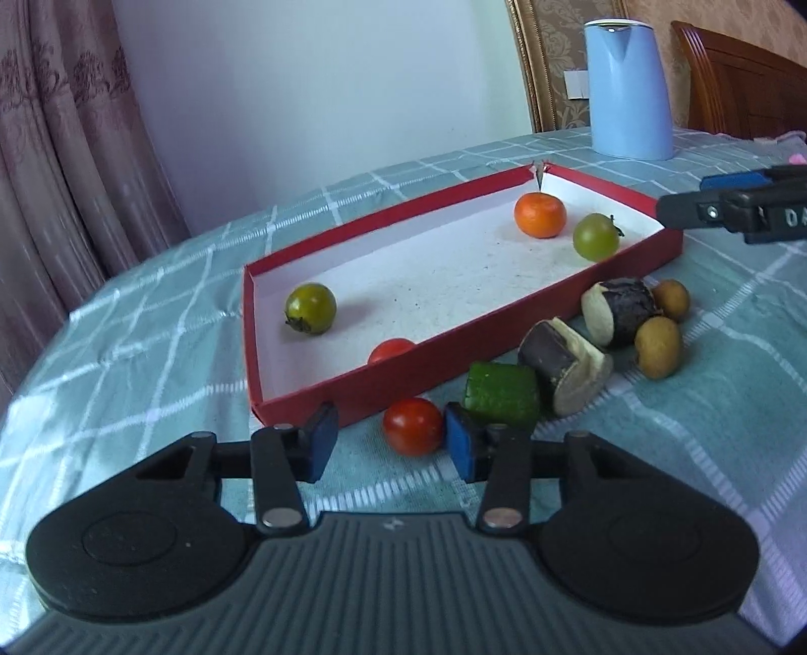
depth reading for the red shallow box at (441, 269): 283 millimetres.
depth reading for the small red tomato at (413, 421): 138 millimetres.
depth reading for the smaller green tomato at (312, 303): 236 millimetres.
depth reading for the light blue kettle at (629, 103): 411 millimetres.
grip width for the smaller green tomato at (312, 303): 34 millimetres.
